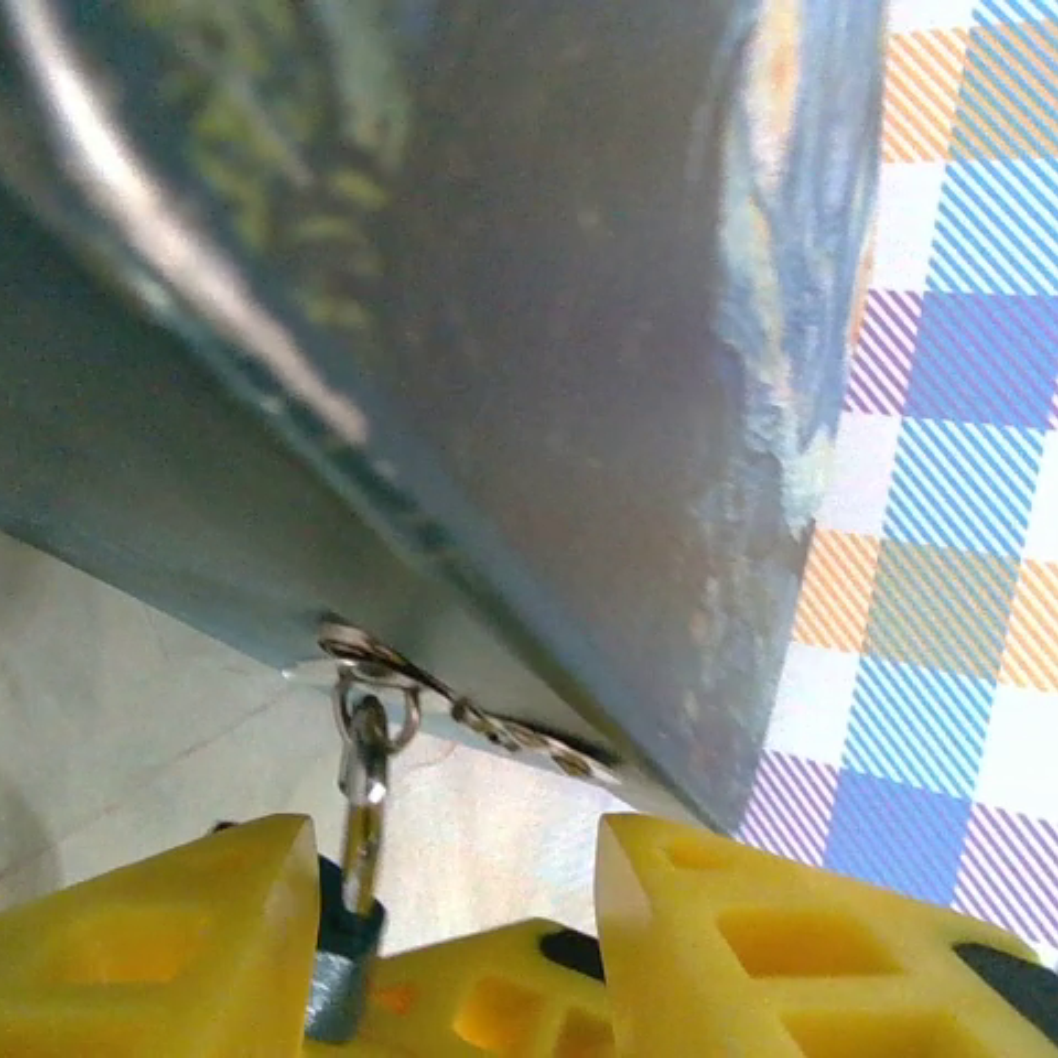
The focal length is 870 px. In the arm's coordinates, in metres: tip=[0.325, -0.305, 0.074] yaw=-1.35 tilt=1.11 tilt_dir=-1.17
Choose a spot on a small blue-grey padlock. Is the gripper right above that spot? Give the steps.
Small blue-grey padlock: pixel (336, 970)
Where the gripper would land: (95, 741)
Gap right in the image ≈ -0.002 m
Gap up in the image ≈ -0.020 m
Image right, in the arm's axes = (cos(yaw), sin(yaw)) = (cos(-1.35), sin(-1.35)) = (0.219, -0.976)
Image up, in the arm's axes = (-sin(yaw), cos(yaw)) = (0.976, 0.219)
Move = gap right × image right + gap up × image up = -0.002 × (0.219, -0.976) + (-0.020) × (0.976, 0.219) = (-0.020, -0.002) m
Target = tip + move = (0.325, -0.305) + (-0.020, -0.002) = (0.305, -0.307) m
Distance to move = √((-0.020)² + (-0.002)²) = 0.02010 m
Lined up (within 0.02 m)? 0.02010 ≥ 0.02, so no
